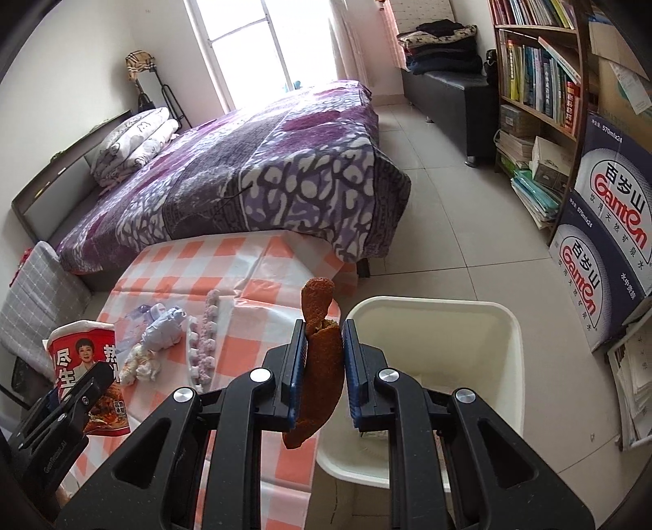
The z-distance from the camera to the surface at <211, 227> is 550 mm.
Along the viewing axis, the surface at <387, 149> lies beyond the surface at <422, 228> by 467 mm.
The image puts the surface at <212, 367> at a depth of 298 mm.
Between the surface at <192, 135> and the surface at <419, 469>, the one that lies farther from the camera is the surface at <192, 135>.
The straight-line distance between the surface at <535, 220> and the surface at <419, 469> is 881 mm.
The distance between the lens and the surface at <535, 220> is 593 mm.
